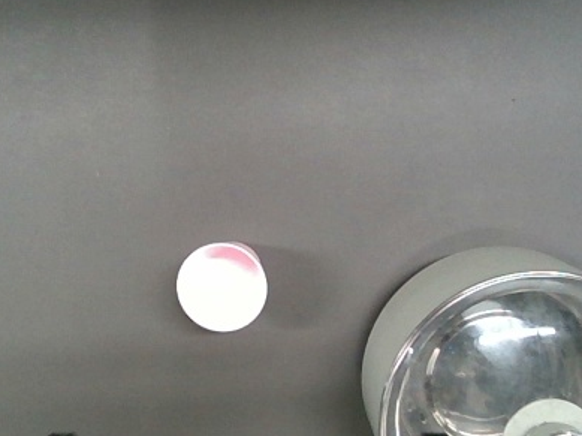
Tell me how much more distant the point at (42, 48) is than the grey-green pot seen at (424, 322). Around 4.6 in.
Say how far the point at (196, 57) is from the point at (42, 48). Around 5.9 in.
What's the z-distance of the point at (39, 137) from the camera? Around 22.2 in.
